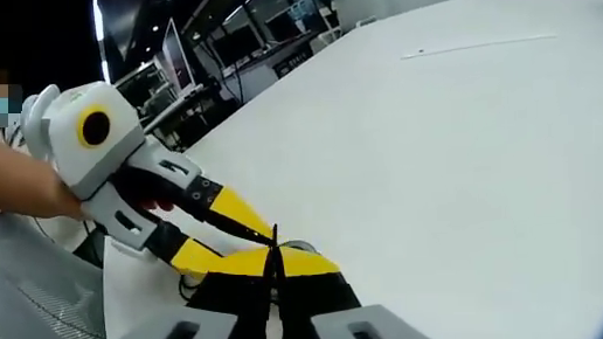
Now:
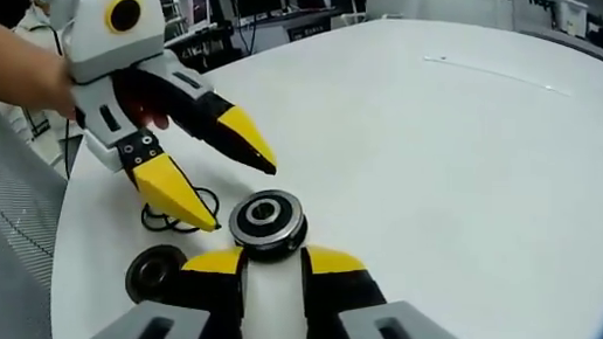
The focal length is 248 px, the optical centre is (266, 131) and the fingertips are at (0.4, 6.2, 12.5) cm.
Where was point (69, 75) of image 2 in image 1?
[72, 194]
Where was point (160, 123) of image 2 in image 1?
[167, 207]
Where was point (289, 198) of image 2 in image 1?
[302, 245]
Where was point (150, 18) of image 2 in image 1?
[119, 121]
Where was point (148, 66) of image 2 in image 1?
[136, 159]
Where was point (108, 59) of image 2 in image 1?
[97, 171]
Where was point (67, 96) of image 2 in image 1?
[78, 211]
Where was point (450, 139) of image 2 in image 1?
[443, 135]
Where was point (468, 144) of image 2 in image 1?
[461, 133]
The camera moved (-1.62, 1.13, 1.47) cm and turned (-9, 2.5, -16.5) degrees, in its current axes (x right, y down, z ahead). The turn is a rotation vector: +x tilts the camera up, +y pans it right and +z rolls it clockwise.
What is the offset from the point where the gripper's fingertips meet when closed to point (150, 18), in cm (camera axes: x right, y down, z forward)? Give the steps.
Same point in image 1: (119, 121)
Lens distortion: too large to triangulate
Estimated depth ≈ 15.0 cm
Right of the camera ≈ -8.3 cm
Down from the camera ≈ -8.1 cm
Offset = (right, down, depth) - fingertips = (-8.3, -8.1, 15.0) - (0.4, 6.2, 12.5) = (-8.7, -14.3, 2.5) cm
Between the fingers? no
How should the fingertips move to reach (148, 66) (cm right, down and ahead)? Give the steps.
Same point in image 1: (136, 159)
Lens distortion: too large to triangulate
Estimated depth ≈ 16.9 cm
Right of the camera ≈ -8.9 cm
Down from the camera ≈ -5.0 cm
Offset = (right, down, depth) - fingertips = (-8.9, -5.0, 16.9) - (0.4, 6.2, 12.5) = (-9.3, -11.2, 4.4) cm
Between the fingers? no
